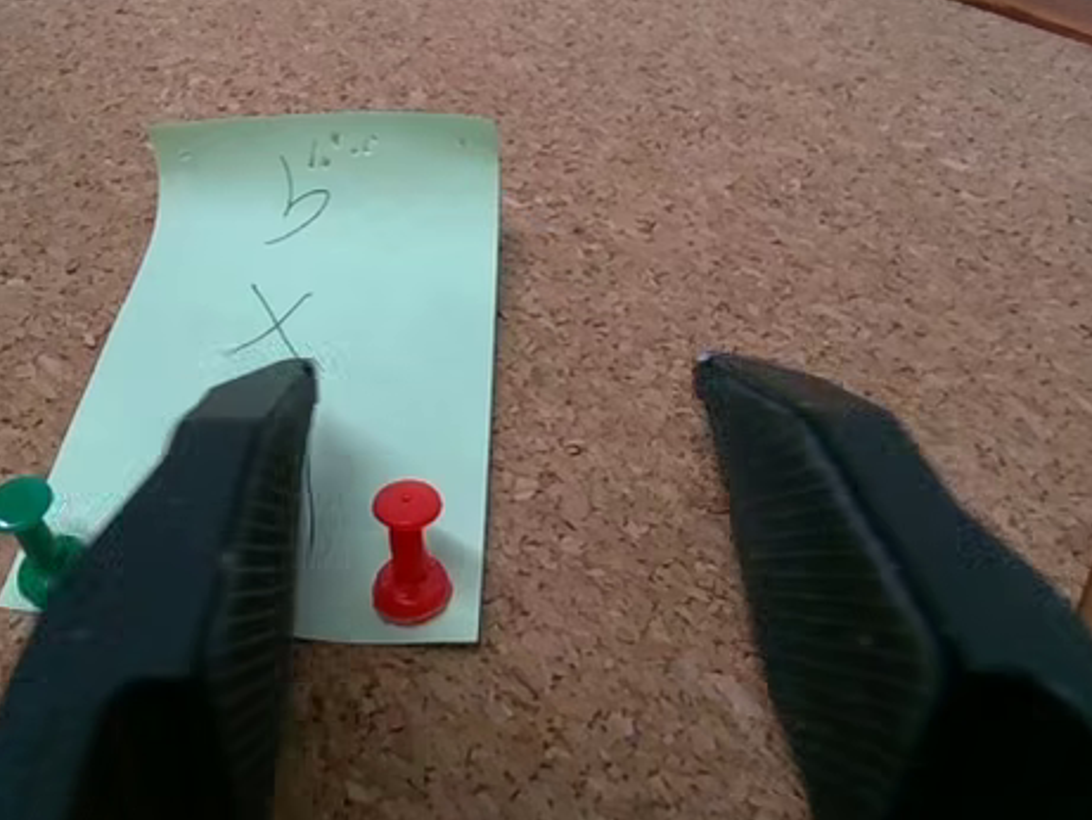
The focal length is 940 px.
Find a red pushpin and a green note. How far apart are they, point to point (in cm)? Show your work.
Red pushpin: pixel (406, 548), depth ~ 9.3 cm
Green note: pixel (323, 340), depth ~ 12.1 cm
Difference across the image ~ 2.2 cm
Depth difference = 12.1 - 9.3 = 2.8 cm
Distance = sqrt(difference across the image**2 + depth difference**2) = sqrt(2.2**2 + 2.8**2) = 3.6 cm
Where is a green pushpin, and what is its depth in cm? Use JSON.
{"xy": [31, 527], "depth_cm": 9.0}
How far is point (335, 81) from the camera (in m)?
0.166
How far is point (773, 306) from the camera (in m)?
0.129
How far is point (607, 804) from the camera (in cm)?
8.2
